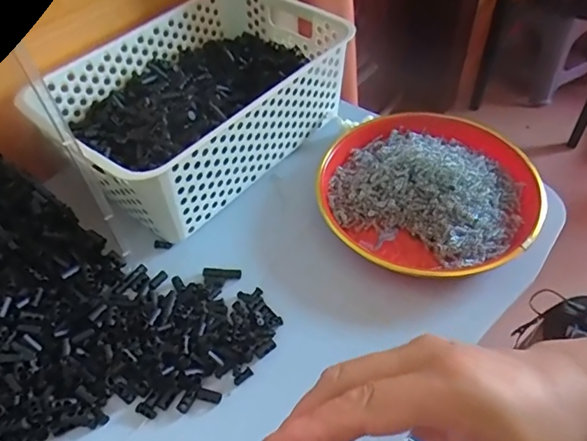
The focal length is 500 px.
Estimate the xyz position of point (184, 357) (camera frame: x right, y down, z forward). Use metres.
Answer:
(-0.087, 0.110, 0.408)

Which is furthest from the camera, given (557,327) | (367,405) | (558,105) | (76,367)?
(558,105)

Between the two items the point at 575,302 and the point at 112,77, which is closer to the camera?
the point at 112,77

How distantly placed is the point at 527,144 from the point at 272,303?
1.680m

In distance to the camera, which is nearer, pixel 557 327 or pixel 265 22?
pixel 265 22

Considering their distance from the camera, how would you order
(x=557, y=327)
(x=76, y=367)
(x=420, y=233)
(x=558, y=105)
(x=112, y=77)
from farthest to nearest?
(x=558, y=105) → (x=557, y=327) → (x=112, y=77) → (x=420, y=233) → (x=76, y=367)

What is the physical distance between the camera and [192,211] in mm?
484

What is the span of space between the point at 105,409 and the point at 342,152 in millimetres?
340

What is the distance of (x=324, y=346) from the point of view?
0.429 meters

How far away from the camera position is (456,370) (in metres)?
0.208

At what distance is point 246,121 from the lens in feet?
1.559

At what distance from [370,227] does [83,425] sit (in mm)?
300

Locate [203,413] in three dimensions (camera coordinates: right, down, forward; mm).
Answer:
(-70, 149, 390)

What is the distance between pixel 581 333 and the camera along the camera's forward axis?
0.814 metres

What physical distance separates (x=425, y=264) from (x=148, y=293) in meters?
0.256

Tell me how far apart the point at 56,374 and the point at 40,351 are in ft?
0.103

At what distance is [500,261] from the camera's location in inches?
17.41

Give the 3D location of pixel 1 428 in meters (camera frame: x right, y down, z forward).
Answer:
(-0.211, 0.150, 0.370)

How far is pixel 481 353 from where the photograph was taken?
0.233 meters

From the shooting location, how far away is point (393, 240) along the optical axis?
0.492 m

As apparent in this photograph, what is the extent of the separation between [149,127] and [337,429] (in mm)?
358

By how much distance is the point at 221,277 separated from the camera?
1.544 feet

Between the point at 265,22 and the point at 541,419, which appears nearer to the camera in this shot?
the point at 541,419
